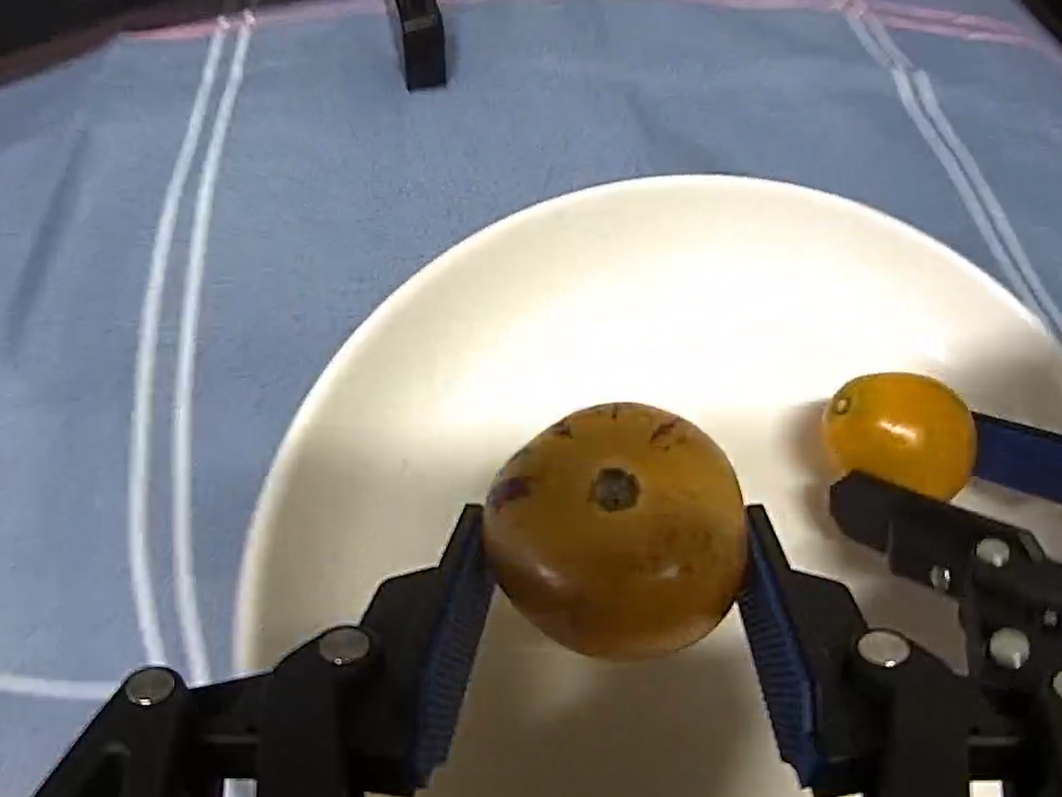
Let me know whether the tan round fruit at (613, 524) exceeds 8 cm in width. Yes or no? no
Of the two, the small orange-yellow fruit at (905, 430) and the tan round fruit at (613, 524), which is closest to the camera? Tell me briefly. Should be the tan round fruit.
